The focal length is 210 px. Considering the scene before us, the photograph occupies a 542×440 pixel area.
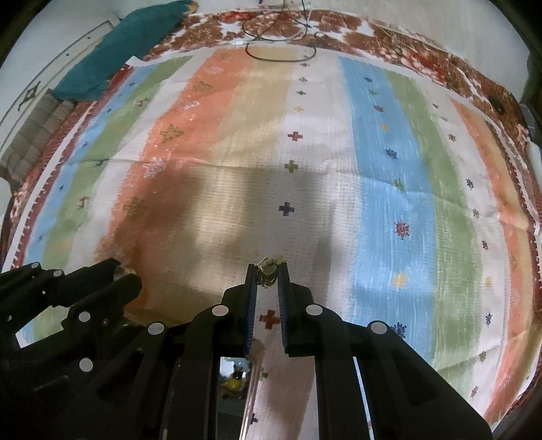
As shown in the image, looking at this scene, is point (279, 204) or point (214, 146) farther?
point (214, 146)

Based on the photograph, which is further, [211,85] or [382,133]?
[211,85]

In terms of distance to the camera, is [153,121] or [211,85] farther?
[211,85]

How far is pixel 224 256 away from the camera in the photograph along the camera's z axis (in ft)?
0.681

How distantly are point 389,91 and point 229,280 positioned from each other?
1.498 feet

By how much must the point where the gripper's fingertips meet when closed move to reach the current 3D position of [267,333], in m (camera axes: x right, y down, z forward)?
(-0.004, 0.070, 0.048)

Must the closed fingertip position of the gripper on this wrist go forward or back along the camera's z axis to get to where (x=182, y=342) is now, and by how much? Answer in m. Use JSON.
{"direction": "back", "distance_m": 0.067}

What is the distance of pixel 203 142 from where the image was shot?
0.879 feet

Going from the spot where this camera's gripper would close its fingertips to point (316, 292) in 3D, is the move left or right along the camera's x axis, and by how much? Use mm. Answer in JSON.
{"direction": "right", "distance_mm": 43}

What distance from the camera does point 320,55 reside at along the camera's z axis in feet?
1.235

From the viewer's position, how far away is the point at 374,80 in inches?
13.24

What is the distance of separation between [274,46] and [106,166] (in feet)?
1.565

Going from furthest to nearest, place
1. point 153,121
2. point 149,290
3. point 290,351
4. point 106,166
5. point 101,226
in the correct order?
1. point 153,121
2. point 106,166
3. point 101,226
4. point 149,290
5. point 290,351

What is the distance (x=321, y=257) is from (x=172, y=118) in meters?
0.313

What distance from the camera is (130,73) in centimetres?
41.3

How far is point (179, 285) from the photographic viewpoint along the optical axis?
19.6cm

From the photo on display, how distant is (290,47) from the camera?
39.2 centimetres

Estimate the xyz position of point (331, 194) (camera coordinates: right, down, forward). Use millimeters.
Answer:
(69, -31, 226)

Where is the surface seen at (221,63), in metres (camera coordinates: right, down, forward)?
(-0.112, -0.361, 0.363)

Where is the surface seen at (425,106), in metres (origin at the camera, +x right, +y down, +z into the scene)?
(0.343, -0.255, 0.312)

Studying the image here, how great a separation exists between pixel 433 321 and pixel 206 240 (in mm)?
277

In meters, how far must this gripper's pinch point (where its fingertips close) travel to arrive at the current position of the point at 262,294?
0.072

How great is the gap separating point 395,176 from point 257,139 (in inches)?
7.51

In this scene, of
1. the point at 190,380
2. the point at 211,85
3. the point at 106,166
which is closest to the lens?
the point at 190,380

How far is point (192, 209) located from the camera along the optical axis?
0.750 feet

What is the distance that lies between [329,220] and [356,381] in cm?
18.4

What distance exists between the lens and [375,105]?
296 mm
